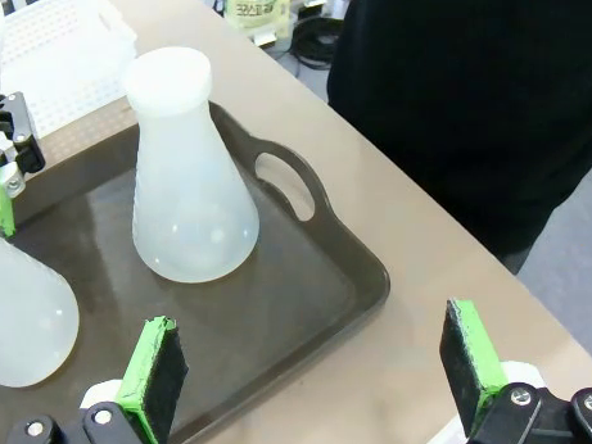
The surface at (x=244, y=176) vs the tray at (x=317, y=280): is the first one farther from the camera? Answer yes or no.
Yes

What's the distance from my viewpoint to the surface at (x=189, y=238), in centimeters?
It's roughly 32.2 cm from the lens.

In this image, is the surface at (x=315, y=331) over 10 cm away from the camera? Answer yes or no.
Yes

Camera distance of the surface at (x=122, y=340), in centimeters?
Its depth is about 33.4 cm.

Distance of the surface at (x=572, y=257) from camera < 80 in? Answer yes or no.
Yes

